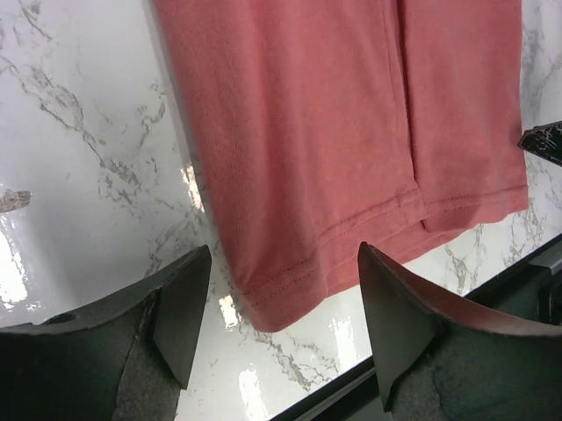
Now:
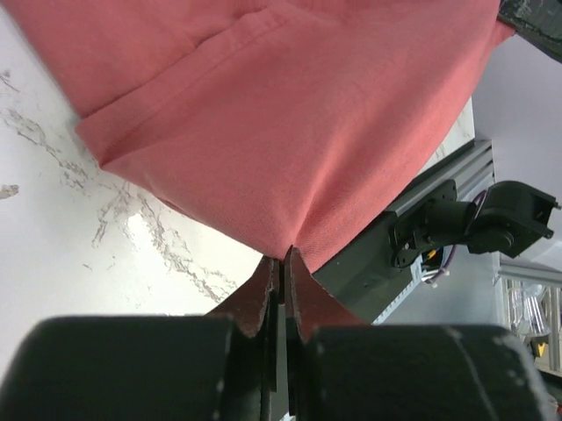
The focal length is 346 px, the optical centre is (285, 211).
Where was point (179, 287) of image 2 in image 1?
[255, 365]
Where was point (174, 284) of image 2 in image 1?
[248, 361]
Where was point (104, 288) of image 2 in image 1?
hidden
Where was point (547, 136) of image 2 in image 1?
out of view
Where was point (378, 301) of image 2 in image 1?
hidden
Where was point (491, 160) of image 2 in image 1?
out of view
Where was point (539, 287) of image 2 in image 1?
out of view
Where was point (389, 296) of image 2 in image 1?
hidden
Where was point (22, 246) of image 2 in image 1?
[24, 292]
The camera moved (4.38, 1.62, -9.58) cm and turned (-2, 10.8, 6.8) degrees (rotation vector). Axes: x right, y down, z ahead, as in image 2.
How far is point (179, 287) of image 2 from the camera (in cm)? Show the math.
Match in image 1: (255, 365)
Lens distortion: small
With the camera's turn undone = (255, 365) rotated by (2, -10.8, -6.8) degrees = (207, 361)
Parallax in y = 361 - 287 = 74 px
Pixels from centre = 361 - 211 = 150 px
Depth = (focal length · move down - pixels from centre · move ahead) / parallax = (346 · 1.62 - 150 · (-9.58)) / 74 = (560.52 - (-1437)) / 74 = 1997.52 / 74 = 27.0 cm
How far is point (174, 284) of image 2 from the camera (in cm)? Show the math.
Match in image 1: (248, 361)
Lens distortion: small
With the camera's turn undone = (248, 361) rotated by (2, -10.8, -6.8) degrees = (199, 359)
Parallax in y = 359 - 284 = 75 px
Pixels from centre = 359 - 211 = 148 px
Depth = (focal length · move down - pixels from centre · move ahead) / parallax = (346 · 1.62 - 148 · (-9.58)) / 75 = (560.52 - (-1417.84)) / 75 = 1978.36 / 75 = 26.4 cm
